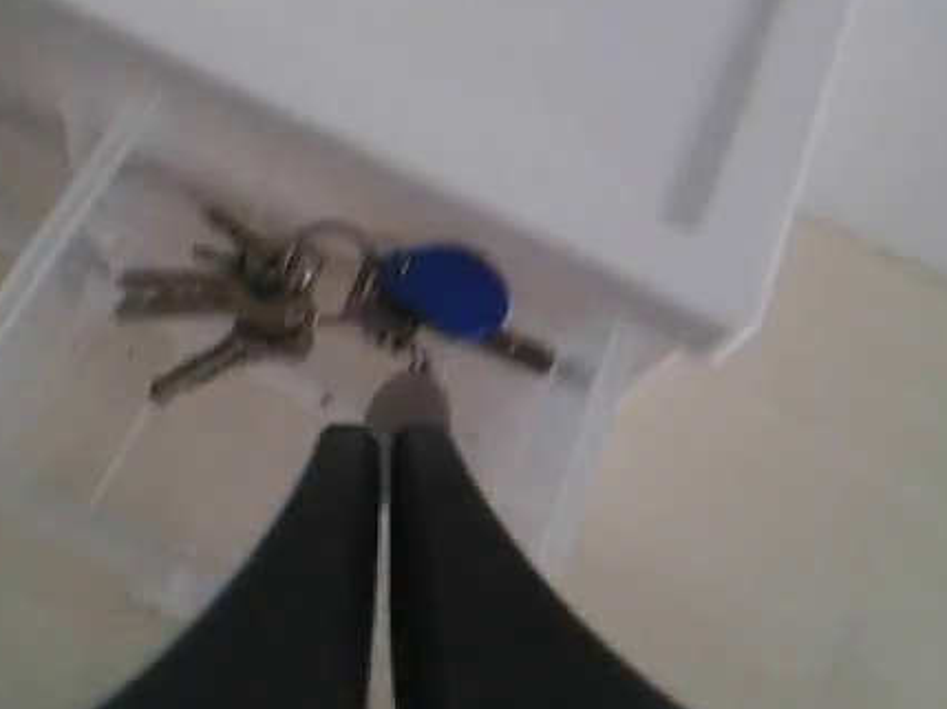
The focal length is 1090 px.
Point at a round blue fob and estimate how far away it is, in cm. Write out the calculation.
Pixel: (444, 283)
Edges: (397, 250), (501, 324)
Span in the image = sqrt((501 - 397)^2 + (324 - 250)^2) = 128 px
Actual span ≈ 3.5 cm
Depth = focal length * actual span / span in the image = 1090 * 3.5 / 128 = 29.8 cm
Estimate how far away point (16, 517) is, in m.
0.402
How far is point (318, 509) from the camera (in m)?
0.095
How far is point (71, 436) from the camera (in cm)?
42.1
